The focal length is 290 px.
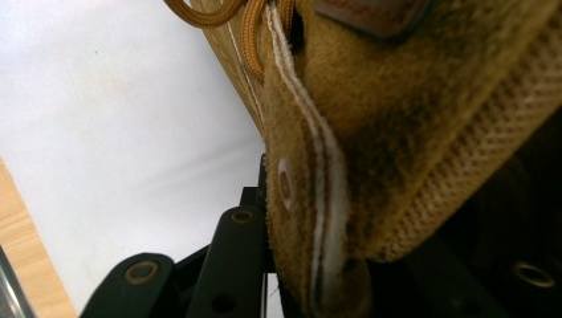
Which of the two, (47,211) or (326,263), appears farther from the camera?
(47,211)

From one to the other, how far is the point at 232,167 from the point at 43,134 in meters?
0.126

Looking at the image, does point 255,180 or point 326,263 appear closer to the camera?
point 326,263

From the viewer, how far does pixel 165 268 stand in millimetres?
65

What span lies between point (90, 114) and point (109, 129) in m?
0.015

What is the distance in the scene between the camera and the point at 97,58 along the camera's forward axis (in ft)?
0.591

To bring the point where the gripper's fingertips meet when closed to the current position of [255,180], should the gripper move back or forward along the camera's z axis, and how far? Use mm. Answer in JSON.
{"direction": "forward", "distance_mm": 75}

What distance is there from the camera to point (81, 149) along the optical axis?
18.8cm

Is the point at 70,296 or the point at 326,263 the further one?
the point at 70,296

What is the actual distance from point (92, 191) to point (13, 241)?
3.27 inches

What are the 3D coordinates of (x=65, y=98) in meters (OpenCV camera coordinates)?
(-0.139, -0.039, 0.184)

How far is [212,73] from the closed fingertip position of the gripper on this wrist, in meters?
0.105

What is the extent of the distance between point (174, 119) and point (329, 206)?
0.155 m

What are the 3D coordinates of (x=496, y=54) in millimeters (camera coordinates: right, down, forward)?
(29, -14, 39)

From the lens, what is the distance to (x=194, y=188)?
0.626ft

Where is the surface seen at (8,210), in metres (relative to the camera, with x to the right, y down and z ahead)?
(-0.199, 0.037, 0.209)

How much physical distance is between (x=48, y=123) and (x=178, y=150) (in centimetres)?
8.6

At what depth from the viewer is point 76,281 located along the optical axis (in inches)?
7.87

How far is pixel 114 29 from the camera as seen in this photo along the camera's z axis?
17.8 centimetres

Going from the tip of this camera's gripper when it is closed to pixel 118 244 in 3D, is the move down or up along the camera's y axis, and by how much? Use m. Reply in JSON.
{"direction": "down", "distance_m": 0.051}

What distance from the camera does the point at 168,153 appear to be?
188 mm

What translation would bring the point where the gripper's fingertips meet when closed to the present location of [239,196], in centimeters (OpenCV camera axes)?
(-3.7, 1.7, 7.7)

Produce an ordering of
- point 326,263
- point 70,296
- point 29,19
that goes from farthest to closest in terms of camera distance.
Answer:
point 70,296
point 29,19
point 326,263

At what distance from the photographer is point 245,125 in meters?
0.185

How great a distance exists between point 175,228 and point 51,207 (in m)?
0.086

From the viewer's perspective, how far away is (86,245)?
19.6 cm

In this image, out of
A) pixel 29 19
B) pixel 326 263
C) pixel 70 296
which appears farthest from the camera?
pixel 70 296
